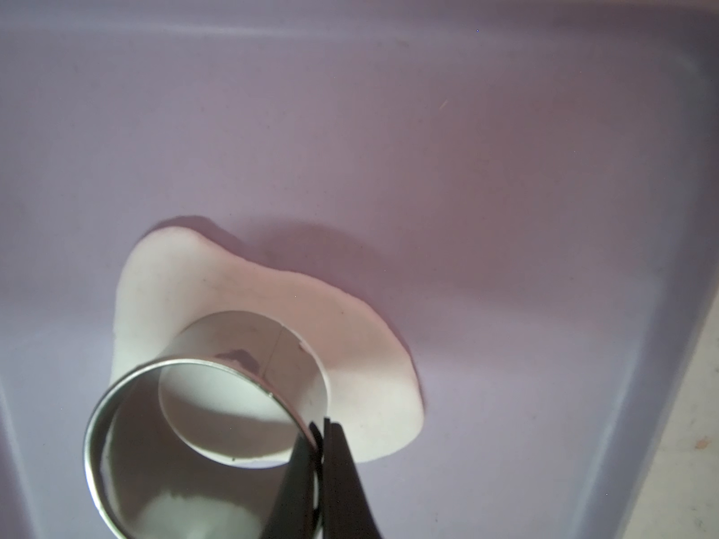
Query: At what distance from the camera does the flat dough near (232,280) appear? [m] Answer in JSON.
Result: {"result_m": 0.108}
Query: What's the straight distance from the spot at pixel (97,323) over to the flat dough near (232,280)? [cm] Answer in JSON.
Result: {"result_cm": 5.9}
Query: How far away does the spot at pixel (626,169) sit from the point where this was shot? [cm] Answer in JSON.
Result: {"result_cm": 11.6}
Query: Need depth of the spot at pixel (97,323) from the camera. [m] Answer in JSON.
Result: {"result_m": 0.108}
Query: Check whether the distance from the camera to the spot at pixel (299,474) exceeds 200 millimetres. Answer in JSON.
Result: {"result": false}
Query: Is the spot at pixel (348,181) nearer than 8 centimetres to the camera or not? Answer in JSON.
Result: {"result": false}
